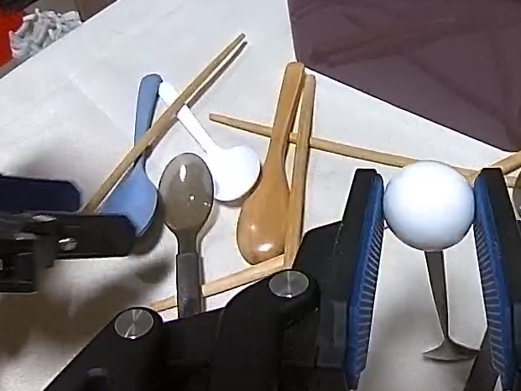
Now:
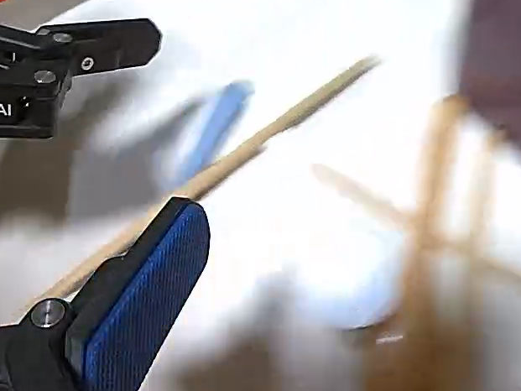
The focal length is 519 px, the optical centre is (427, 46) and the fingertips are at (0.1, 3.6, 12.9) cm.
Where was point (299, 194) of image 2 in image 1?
[202, 133]
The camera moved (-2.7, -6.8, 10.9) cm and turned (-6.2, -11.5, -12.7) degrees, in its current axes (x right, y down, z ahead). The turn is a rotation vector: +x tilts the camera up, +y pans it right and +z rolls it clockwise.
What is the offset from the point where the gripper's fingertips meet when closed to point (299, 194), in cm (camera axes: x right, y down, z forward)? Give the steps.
Match in image 1: (202, 133)
Lens distortion: large, but it has little effect on this depth
Without the rotation = (202, 133) rotated by (6.2, 11.5, 12.7) degrees = (311, 36)
Disparity in y = 36 - 194 = -158 px
Pixels from centre = 36 - 46 = -10 px
Depth = (focal length * move down - pixels from centre * move ahead) / disparity = (519 * (-6.8) - (-10) * 10.9) / (-158) = (-3529.2 - (-109)) / (-158) = -3420.2 / (-158) = 21.6 cm
Right of the camera ~ -5.6 cm
Down from the camera ~ 6.5 cm
From the fingertips = (right, down, depth) - fingertips = (-5.6, 6.5, 21.6) - (0.1, 3.6, 12.9) = (-5.7, 2.9, 8.7) cm
Would the fingertips close on that exact spot? no
